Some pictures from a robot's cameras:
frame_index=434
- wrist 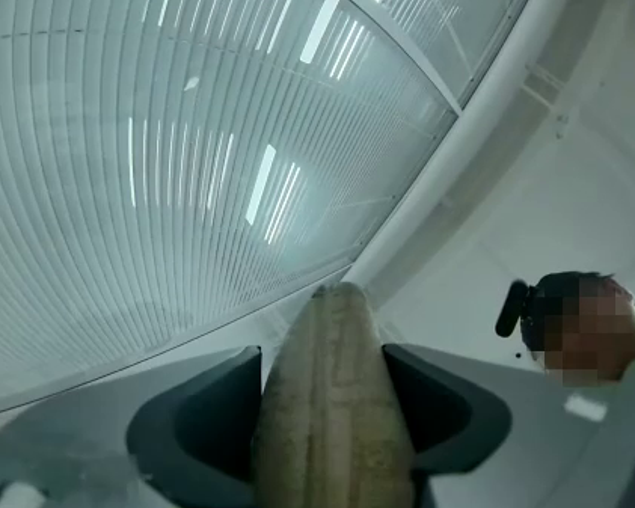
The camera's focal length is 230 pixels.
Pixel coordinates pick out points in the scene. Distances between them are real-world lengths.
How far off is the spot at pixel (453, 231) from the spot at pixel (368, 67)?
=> 2.073 m
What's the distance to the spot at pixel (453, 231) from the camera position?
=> 2.079 m
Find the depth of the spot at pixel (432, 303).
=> 2.422 m
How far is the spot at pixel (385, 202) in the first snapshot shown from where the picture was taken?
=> 1.230 m
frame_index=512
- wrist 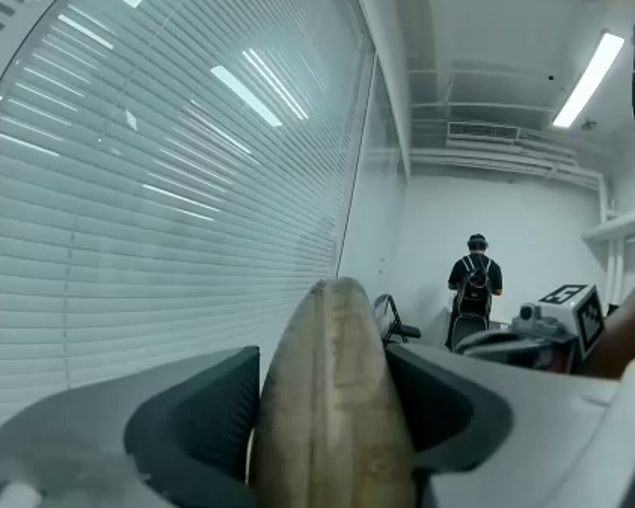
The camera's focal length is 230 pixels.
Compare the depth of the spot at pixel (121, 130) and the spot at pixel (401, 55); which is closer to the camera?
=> the spot at pixel (121, 130)
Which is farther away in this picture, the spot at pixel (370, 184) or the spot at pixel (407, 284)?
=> the spot at pixel (407, 284)
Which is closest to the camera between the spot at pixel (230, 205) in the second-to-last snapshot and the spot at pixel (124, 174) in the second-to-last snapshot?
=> the spot at pixel (124, 174) in the second-to-last snapshot
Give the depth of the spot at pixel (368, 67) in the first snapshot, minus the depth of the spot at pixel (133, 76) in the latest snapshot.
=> 0.203 m
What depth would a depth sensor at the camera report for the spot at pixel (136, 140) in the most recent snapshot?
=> 0.269 m
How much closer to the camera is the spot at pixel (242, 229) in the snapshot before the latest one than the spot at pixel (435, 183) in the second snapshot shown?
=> 2.720 m
